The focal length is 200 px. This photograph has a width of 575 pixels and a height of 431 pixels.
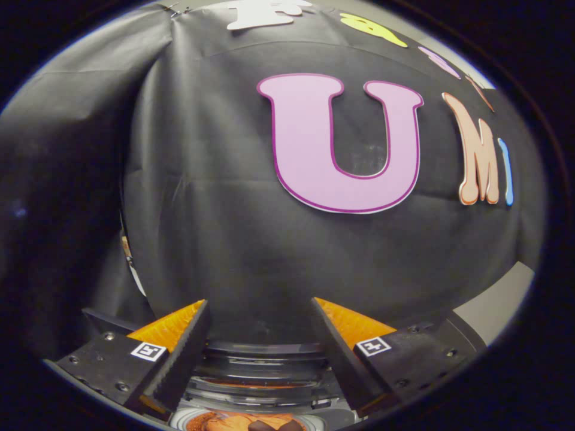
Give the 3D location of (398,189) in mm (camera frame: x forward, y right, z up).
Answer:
(311, 200, 55)

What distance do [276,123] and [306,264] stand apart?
0.952 feet

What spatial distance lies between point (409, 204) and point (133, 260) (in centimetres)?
49.9

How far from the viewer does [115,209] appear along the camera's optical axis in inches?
9.05

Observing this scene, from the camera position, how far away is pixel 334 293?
0.354 metres

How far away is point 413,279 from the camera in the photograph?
352 millimetres

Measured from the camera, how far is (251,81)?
27.1cm

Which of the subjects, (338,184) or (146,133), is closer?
(146,133)

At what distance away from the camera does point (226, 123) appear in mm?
296

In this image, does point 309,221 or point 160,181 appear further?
point 309,221

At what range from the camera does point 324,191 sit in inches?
12.79

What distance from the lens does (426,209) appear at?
320mm

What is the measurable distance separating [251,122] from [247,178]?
0.116 metres

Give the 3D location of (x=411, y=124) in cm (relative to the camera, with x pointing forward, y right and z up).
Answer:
(26.9, 23.5, 19.1)

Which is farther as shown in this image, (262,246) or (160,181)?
(262,246)

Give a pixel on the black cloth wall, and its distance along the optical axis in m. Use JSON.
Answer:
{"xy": [210, 228], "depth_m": 0.319}

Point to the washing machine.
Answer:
[262, 366]

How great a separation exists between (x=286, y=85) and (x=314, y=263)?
37.1 centimetres

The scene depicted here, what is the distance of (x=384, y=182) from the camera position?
0.311m
